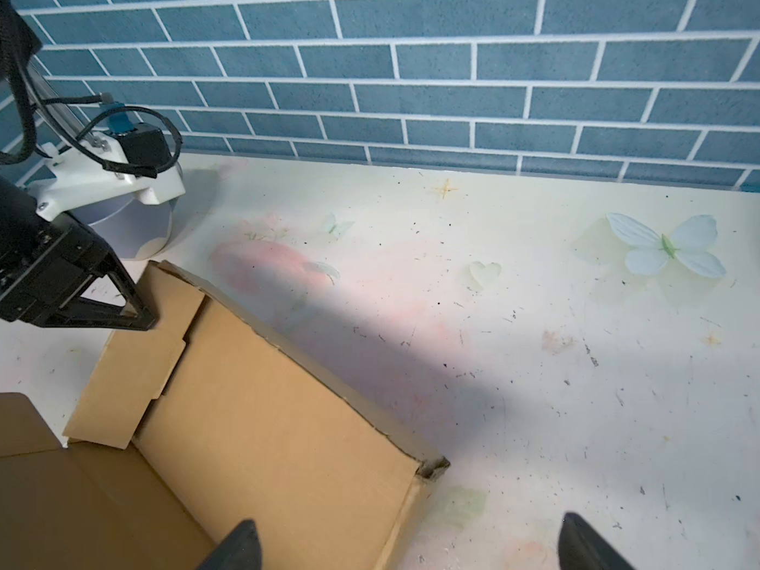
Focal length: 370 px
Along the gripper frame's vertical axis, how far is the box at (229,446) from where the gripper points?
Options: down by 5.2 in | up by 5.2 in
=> down by 5.2 in
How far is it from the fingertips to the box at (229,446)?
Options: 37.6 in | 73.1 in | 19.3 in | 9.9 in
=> 9.9 in
